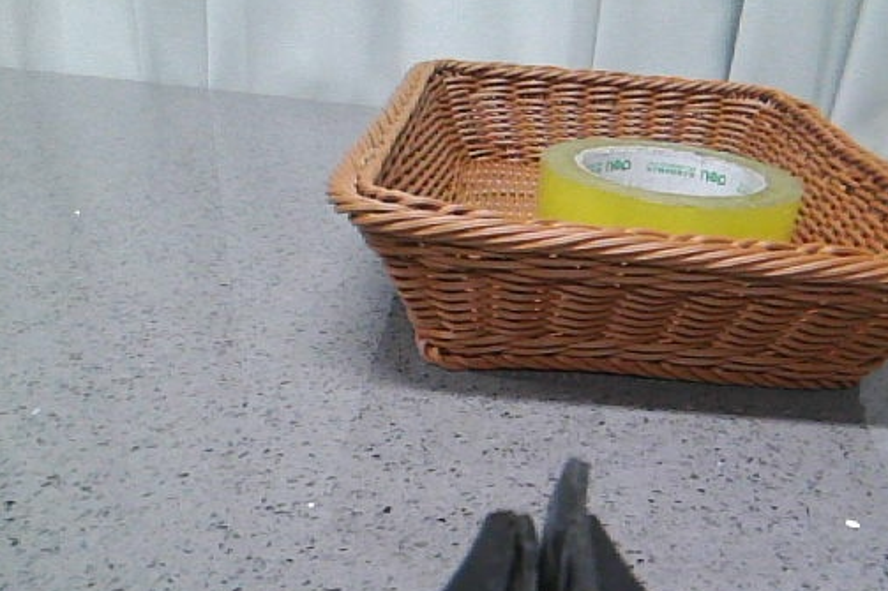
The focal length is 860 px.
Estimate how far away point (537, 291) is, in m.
0.290
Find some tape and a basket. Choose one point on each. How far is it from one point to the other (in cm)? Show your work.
Tape: at (677, 179), depth ≈ 40.8 cm
Basket: at (504, 290), depth ≈ 29.0 cm
Gap in the image plane ≈ 9.9 cm
Depth gap = 40.8 - 29.0 = 11.8 cm
Total distance = sqrt(gap in the image plane^2 + depth gap^2) = sqrt(9.9^2 + 11.8^2) = 15.4 cm
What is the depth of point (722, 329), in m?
0.306
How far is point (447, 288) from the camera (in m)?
0.290
